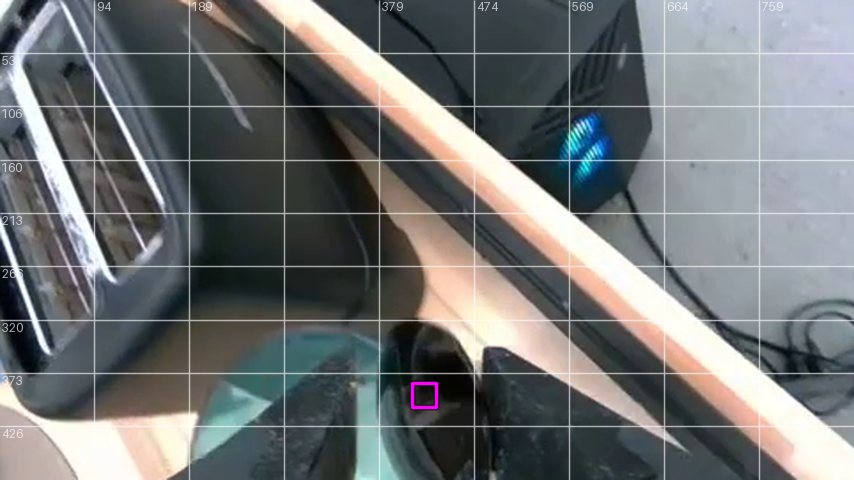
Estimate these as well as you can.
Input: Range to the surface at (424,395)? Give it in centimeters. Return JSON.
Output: {"estimate_cm": 10.4}
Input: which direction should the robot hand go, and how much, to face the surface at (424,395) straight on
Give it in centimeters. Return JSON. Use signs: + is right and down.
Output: {"right_cm": -0.1, "down_cm": 0.2}
